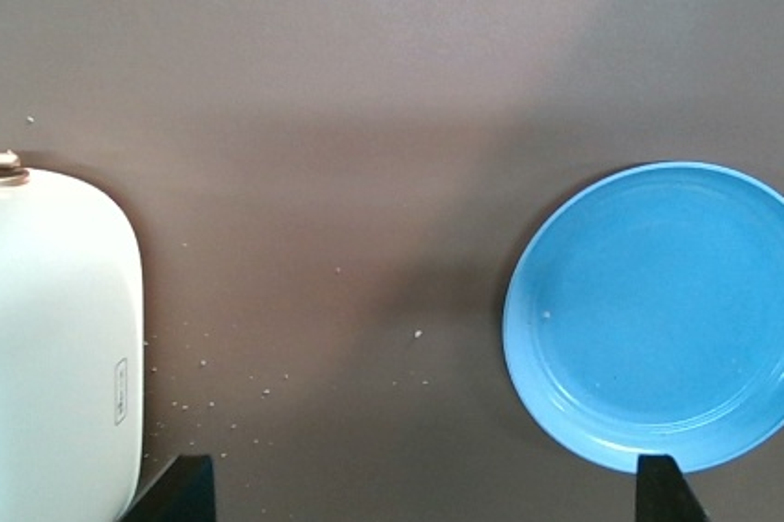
**In the frame, is the toaster to the right or to the left of the blue plate seen at (x=670, y=310)?**
Left.

**i need to know: does the toaster go farther from the camera or closer to the camera when it's moved to the blue plate seen at (x=670, y=310)?**
Farther.

